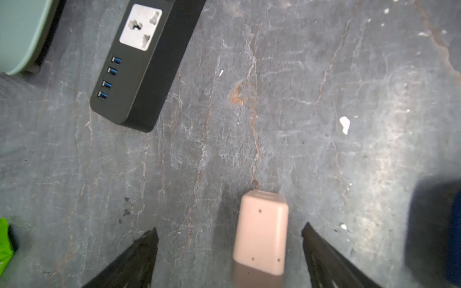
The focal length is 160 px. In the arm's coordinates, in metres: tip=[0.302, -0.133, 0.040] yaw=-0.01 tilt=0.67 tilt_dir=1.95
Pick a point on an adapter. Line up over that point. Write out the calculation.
Adapter: at (156, 29)
Where the gripper would land: (241, 220)
Offset right in the image ≈ -0.060 m
Offset up in the image ≈ 0.143 m
Image right, in the arm's axes = (cos(yaw), sin(yaw)) = (cos(-0.01), sin(-0.01)) = (1.000, -0.010)
Image up, in the arm's axes = (-sin(yaw), cos(yaw)) = (0.010, 1.000)
Move = offset right × image right + offset up × image up = -0.060 × (1.000, -0.010) + 0.143 × (0.010, 1.000) = (-0.059, 0.144) m
Goal = tip + move = (0.302, -0.133) + (-0.059, 0.144) = (0.243, 0.011) m
Length of the move = √((-0.059)² + 0.144²) = 0.156 m
Lined up to begin with (within 0.02 m)? 0.156 ≥ 0.02, so no
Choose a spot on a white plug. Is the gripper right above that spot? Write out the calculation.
White plug: at (144, 16)
Where the gripper would land: (241, 220)
Offset right in the image ≈ -0.072 m
Offset up in the image ≈ 0.157 m
Image right, in the arm's axes = (cos(yaw), sin(yaw)) = (cos(-0.01), sin(-0.01)) = (1.000, -0.010)
Image up, in the arm's axes = (-sin(yaw), cos(yaw)) = (0.010, 1.000)
Move = offset right × image right + offset up × image up = -0.072 × (1.000, -0.010) + 0.157 × (0.010, 1.000) = (-0.070, 0.158) m
Goal = tip + move = (0.302, -0.133) + (-0.070, 0.158) = (0.232, 0.025) m
Length of the move = √((-0.070)² + 0.158²) = 0.173 m
Lined up (within 0.02 m)? 0.173 ≥ 0.02, so no
